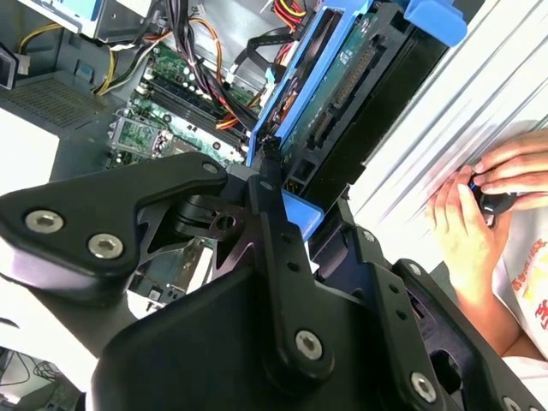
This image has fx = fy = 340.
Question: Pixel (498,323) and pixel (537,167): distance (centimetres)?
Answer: 30.0 cm

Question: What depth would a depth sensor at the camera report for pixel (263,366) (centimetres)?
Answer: 6.3 cm

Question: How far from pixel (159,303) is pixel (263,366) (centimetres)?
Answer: 39.4 cm

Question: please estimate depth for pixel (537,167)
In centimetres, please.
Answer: 40.2 cm

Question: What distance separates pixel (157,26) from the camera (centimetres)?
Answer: 38.8 cm

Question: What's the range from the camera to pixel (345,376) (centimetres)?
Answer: 6.8 cm

